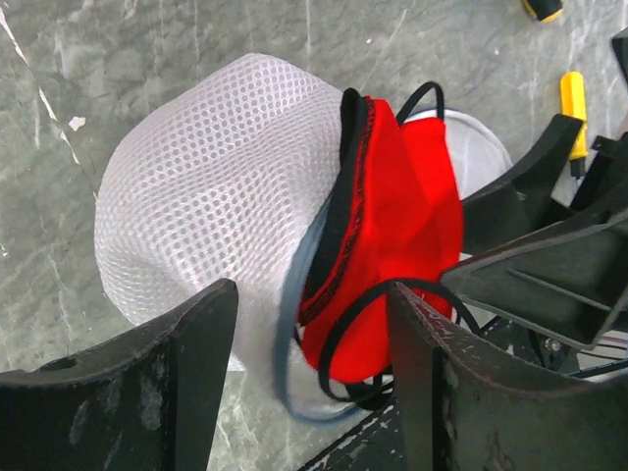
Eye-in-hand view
depth of the spot at pixel (287, 163)
About 163 mm.
The spot at pixel (316, 334) is how far from the camera?
164 mm from the camera.
between the spot at pixel (103, 427) and the spot at pixel (85, 260) which is further from camera
I think the spot at pixel (85, 260).
Pick the nearer of the spot at pixel (424, 269) and the spot at pixel (462, 232).
Going with the spot at pixel (424, 269).
Between the spot at pixel (287, 163) and the spot at pixel (424, 269), what's the distance?
90 mm
